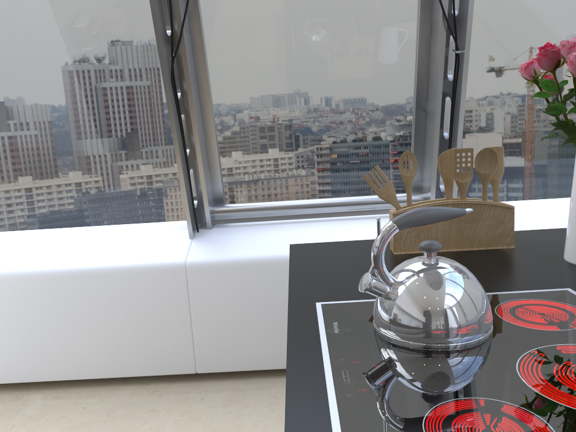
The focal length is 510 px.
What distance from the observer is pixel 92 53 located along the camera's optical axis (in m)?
2.57

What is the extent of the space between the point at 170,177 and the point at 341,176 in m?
0.95

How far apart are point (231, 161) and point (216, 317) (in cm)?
85

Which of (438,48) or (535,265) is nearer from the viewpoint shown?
(535,265)

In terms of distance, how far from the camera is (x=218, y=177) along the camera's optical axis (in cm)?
284

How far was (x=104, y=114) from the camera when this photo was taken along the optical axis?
271 centimetres

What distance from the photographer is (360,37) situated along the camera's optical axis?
8.34ft

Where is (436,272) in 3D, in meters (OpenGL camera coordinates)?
(0.27, -0.10, -0.92)

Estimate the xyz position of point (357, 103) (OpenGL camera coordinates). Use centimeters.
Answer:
(36, 59, -269)

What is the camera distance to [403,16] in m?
2.50

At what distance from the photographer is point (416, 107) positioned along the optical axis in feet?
8.77

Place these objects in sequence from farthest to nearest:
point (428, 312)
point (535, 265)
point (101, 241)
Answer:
point (101, 241), point (535, 265), point (428, 312)

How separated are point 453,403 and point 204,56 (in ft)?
7.26

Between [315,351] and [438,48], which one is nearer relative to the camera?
[315,351]

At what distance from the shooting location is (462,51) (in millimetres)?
2305

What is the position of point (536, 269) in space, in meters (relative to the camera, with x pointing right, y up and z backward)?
(0.62, -0.13, -1.30)

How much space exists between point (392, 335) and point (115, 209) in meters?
2.35

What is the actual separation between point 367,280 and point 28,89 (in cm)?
238

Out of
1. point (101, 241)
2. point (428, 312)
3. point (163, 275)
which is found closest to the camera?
point (428, 312)

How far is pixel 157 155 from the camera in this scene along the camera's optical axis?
2.81 m

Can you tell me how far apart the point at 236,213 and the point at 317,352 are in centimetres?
194

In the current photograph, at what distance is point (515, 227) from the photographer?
102 inches
